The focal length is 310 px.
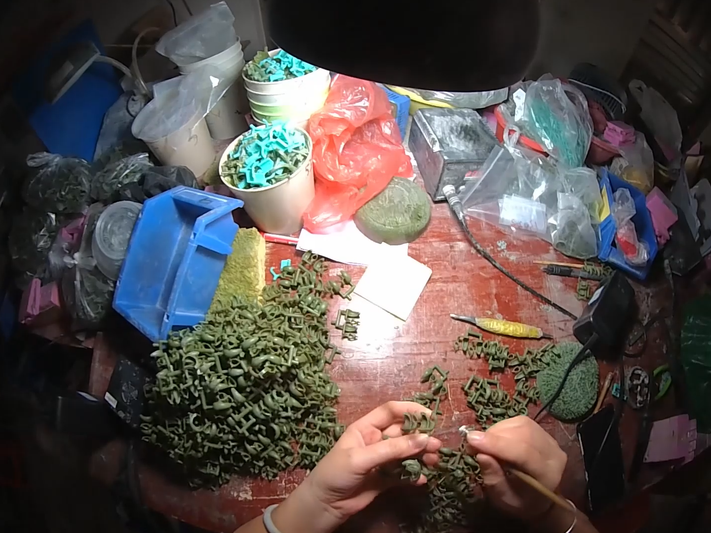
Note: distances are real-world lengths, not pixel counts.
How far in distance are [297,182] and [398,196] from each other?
5.59 inches

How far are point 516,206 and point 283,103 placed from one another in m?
0.360

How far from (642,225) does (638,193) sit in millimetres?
69

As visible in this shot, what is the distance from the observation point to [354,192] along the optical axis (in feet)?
1.344

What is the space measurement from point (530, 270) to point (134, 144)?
0.696m

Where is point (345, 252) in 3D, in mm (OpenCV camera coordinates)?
(-13, -18, 402)

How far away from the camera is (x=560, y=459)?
16.9 centimetres

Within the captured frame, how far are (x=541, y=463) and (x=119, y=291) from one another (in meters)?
0.472

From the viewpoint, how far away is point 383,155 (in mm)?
435

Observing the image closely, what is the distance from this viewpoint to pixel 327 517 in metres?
0.213

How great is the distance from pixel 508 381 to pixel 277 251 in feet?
1.162

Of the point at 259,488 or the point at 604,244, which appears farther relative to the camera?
the point at 604,244

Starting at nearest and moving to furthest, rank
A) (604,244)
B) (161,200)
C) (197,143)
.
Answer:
(161,200), (604,244), (197,143)

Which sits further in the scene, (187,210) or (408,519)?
(187,210)

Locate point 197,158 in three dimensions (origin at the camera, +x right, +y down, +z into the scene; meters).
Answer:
(-0.269, -0.186, 0.447)

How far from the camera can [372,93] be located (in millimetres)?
349

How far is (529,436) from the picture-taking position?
181 mm

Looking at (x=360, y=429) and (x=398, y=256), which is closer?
(x=360, y=429)

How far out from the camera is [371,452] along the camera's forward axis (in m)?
0.220

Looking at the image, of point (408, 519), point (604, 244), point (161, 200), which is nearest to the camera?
point (408, 519)

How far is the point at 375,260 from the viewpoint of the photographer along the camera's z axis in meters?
0.402

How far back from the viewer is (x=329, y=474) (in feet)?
0.721

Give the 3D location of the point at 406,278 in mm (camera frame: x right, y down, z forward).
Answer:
(65, 15, 391)
